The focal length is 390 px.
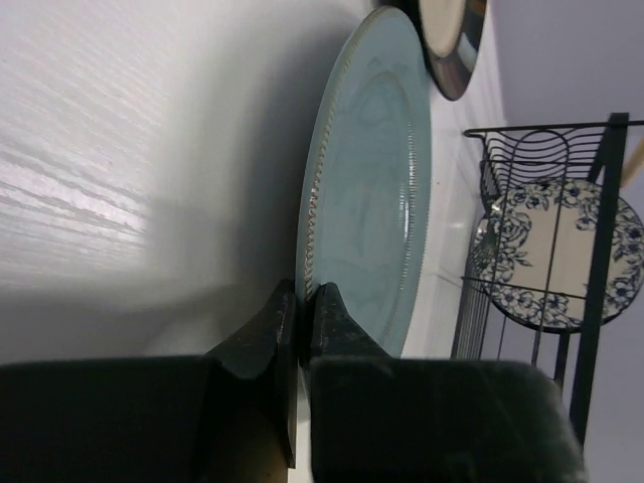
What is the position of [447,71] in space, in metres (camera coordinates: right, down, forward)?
(0.095, -0.136, 0.303)

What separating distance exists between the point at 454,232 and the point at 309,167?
0.387 metres

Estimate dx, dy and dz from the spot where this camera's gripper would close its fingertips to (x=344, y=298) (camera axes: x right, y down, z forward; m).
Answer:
(0.016, 0.010, 0.055)

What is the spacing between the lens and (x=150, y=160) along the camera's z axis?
0.112 m

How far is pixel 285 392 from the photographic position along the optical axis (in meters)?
0.096

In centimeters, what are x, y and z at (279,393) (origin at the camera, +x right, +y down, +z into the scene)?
(-1.0, 3.1, 8.4)

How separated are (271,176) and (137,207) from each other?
60mm

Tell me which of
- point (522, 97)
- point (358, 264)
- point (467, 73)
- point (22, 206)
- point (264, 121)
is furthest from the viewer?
point (522, 97)

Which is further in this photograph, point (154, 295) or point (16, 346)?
point (154, 295)

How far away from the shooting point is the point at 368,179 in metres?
0.217

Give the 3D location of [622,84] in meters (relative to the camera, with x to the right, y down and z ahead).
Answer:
(0.495, -0.271, 0.647)

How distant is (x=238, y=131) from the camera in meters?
0.141

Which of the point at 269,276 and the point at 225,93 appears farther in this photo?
the point at 269,276

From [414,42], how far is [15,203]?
0.197m

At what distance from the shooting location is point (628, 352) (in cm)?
68.5

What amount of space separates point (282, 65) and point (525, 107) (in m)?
0.759

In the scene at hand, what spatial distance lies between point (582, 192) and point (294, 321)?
584 millimetres

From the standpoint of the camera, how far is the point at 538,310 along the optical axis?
0.574 m

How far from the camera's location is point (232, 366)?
74 millimetres

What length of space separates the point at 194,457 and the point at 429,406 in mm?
26

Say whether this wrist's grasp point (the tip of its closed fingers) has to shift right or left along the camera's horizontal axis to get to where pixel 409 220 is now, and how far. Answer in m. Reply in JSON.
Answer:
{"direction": "right", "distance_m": 0.065}

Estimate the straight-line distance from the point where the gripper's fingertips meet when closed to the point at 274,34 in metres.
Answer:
0.100

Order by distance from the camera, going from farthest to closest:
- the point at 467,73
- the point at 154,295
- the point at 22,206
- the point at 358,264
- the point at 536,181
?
the point at 536,181 > the point at 467,73 > the point at 358,264 > the point at 154,295 > the point at 22,206

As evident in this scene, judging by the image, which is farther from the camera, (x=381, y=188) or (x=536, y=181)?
(x=536, y=181)

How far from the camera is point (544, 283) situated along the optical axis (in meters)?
0.577

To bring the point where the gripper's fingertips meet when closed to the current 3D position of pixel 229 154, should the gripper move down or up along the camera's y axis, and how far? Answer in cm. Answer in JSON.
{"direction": "up", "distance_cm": 4.9}

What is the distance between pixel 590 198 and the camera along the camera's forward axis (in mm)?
550
